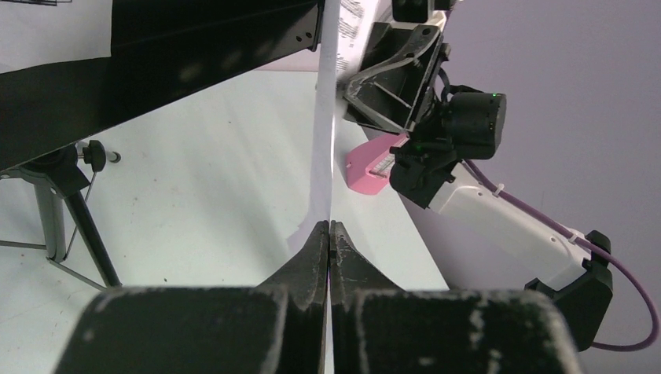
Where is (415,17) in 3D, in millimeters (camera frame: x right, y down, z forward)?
(84, -167, 329)

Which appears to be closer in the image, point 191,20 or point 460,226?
point 191,20

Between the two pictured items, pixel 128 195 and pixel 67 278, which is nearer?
pixel 67 278

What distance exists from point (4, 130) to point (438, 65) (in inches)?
12.14

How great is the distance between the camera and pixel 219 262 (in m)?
0.584

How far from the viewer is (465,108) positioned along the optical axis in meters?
0.349

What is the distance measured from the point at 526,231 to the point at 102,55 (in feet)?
1.349

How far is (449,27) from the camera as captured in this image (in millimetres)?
787

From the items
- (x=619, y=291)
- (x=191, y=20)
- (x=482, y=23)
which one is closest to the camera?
(x=191, y=20)

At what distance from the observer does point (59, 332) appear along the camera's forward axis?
1.420 feet

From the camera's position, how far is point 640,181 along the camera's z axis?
0.599m

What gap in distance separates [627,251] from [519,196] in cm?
21.1

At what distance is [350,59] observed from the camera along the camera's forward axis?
27.1 centimetres

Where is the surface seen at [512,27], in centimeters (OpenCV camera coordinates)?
(38.2, -33.6, 69.6)

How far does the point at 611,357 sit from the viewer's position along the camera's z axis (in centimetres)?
68.8

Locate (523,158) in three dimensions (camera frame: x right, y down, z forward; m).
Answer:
(0.425, -0.063, 0.730)

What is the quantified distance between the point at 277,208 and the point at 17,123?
0.571 metres

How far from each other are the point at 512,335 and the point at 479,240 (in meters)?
0.892

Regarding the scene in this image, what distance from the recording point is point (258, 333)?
31 millimetres

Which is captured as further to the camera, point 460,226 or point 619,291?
point 460,226

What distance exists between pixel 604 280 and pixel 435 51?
29.4 centimetres

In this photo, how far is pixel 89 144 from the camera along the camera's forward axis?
0.283 metres

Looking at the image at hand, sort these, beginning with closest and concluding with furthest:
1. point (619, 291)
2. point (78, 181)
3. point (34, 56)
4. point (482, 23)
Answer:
1. point (34, 56)
2. point (78, 181)
3. point (619, 291)
4. point (482, 23)
